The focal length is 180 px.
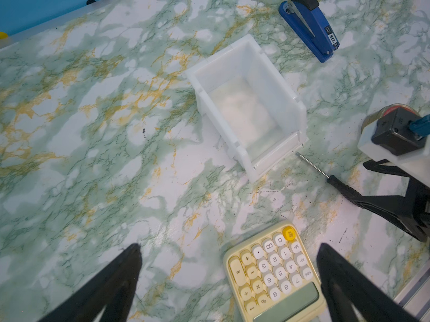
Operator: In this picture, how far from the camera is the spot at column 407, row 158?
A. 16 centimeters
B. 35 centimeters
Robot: A
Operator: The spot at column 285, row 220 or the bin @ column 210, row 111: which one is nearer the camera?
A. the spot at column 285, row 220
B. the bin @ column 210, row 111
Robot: B
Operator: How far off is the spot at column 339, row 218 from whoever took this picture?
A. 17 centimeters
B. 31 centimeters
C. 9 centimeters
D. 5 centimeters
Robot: B
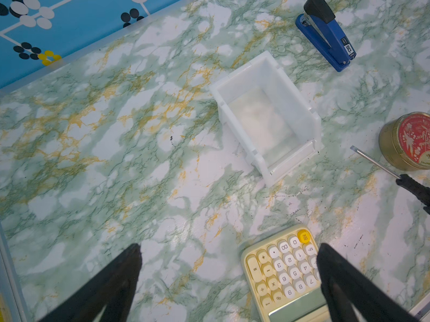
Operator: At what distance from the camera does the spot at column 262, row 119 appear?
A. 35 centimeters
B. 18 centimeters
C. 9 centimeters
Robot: A
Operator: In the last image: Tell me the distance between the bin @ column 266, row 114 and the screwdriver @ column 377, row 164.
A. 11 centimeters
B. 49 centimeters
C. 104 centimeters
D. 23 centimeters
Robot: D
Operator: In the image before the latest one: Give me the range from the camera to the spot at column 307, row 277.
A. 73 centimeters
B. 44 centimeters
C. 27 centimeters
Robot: C
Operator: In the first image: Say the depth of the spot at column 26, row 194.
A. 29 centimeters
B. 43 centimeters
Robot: A
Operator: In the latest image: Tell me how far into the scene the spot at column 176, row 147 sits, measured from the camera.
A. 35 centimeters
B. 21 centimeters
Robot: A
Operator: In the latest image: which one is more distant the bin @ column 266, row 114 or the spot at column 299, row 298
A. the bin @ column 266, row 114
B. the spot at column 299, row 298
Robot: A
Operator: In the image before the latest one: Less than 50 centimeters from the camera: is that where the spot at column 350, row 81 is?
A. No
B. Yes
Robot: B
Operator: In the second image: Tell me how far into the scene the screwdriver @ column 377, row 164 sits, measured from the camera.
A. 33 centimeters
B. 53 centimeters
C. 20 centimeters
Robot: A
